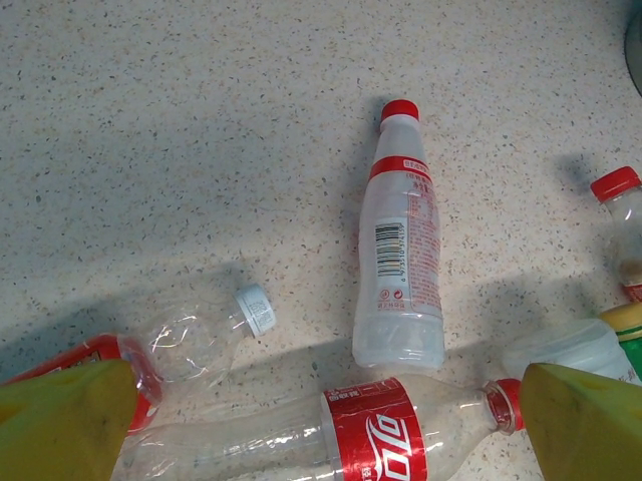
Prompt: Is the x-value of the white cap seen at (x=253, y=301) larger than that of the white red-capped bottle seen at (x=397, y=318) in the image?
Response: No

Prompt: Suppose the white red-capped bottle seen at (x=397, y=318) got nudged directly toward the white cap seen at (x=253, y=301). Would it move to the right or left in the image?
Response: Left

